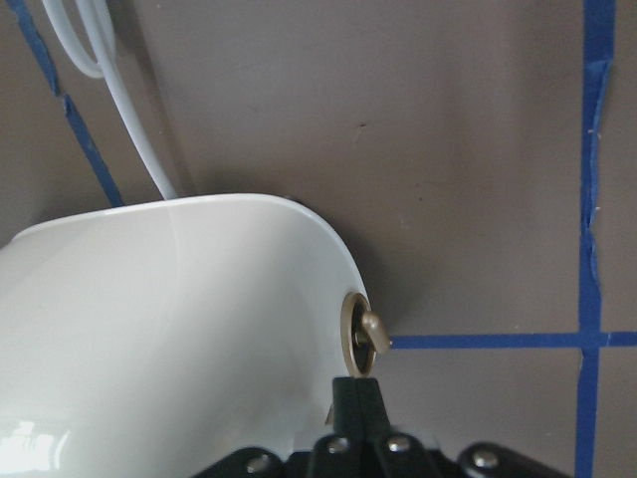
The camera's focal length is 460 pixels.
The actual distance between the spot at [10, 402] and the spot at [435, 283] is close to 18.5 cm.
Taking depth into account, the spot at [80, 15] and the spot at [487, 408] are 30.3 cm apart.
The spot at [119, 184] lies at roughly 26.0 cm from the camera.
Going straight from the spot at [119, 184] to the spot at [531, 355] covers 24.6 cm.
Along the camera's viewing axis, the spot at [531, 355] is 24.8 cm out.
